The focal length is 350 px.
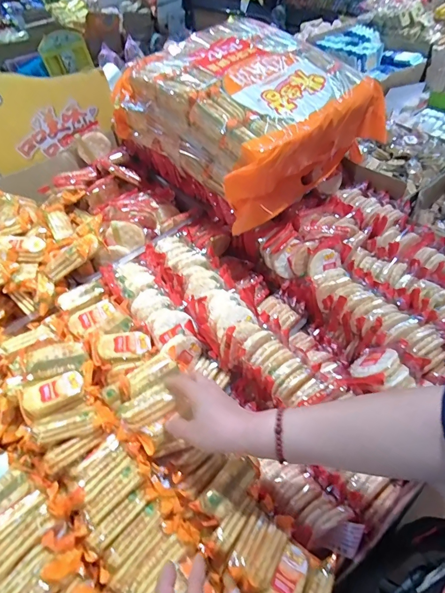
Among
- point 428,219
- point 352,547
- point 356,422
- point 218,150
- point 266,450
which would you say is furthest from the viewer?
point 428,219

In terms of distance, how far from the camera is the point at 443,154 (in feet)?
2.539

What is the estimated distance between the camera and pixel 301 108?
55.7 cm

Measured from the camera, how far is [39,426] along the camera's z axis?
0.439 meters

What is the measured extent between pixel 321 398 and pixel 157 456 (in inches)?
9.04

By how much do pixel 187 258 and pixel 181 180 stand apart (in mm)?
218

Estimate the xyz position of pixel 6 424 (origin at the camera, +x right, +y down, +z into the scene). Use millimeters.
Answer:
(-296, 176, 487)

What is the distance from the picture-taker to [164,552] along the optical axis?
1.237 feet

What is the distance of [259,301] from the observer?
2.186ft

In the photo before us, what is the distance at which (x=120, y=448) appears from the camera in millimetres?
436

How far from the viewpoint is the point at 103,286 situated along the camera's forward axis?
606 mm

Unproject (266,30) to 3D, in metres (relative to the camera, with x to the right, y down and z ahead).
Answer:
(0.085, -0.512, 0.682)

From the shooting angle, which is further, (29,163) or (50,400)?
(29,163)

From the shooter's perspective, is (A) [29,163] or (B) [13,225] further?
(A) [29,163]

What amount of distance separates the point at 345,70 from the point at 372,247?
30.9 centimetres

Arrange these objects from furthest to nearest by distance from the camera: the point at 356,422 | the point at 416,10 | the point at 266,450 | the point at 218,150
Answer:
1. the point at 416,10
2. the point at 218,150
3. the point at 266,450
4. the point at 356,422

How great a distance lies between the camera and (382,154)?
0.768 meters

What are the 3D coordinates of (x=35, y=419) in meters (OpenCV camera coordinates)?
(-0.239, 0.157, 0.453)

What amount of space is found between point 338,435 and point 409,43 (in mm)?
1182

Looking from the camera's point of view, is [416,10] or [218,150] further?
[416,10]

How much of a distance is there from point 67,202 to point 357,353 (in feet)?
1.959

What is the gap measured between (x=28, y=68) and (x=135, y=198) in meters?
2.113

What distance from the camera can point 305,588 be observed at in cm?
38.7
